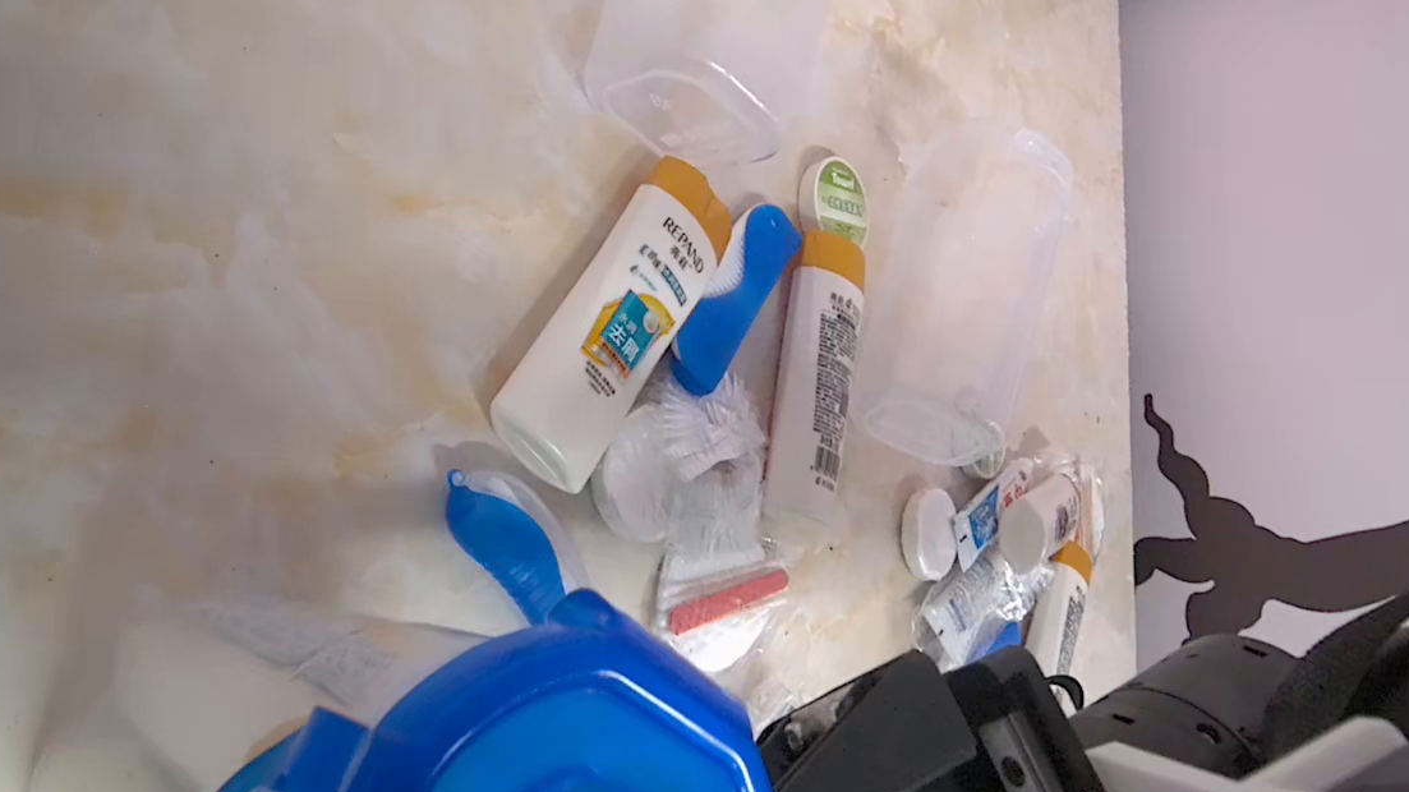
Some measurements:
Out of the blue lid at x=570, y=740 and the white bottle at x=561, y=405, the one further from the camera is the white bottle.
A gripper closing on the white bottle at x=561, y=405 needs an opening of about 3.7 cm.
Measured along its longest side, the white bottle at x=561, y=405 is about 12.0 cm.
